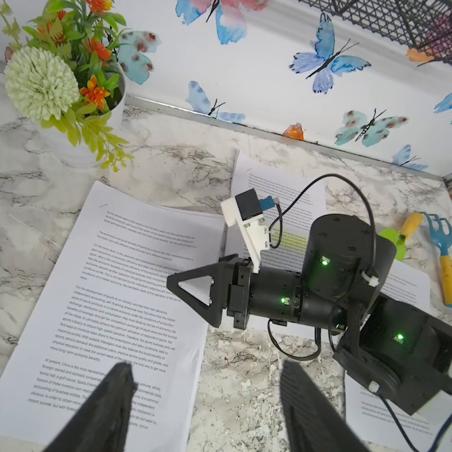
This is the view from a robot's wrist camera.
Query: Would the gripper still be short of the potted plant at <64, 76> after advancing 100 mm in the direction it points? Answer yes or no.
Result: Yes
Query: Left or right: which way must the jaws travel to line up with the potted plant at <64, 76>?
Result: Left
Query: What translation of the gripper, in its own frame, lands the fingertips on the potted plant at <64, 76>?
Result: Left 134 mm; up 99 mm; forward 224 mm
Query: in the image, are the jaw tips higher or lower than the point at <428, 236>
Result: Lower
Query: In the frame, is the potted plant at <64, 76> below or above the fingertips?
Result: Above
